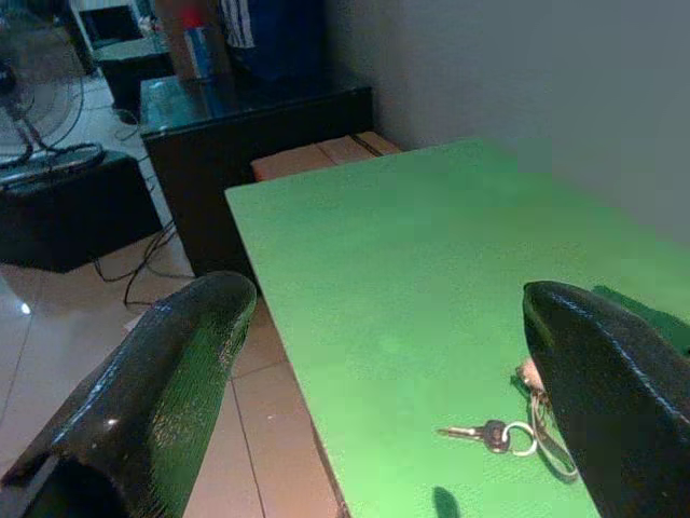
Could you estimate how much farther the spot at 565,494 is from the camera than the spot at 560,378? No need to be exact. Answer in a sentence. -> The gap is 20 cm.
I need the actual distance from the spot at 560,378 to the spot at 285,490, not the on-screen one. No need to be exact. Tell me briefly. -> Roughly 86 cm.
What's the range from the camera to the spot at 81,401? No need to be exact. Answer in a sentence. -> It's roughly 6 cm from the lens.
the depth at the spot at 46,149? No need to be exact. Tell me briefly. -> Approximately 137 cm.
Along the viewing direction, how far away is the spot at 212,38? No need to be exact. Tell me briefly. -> Close to 112 cm.
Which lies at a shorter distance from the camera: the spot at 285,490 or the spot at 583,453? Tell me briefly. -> Looks like the spot at 583,453.
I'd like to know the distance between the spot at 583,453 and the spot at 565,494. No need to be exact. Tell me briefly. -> 26 cm or so.
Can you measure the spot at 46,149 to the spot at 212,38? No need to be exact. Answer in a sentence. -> I'd say 69 cm.
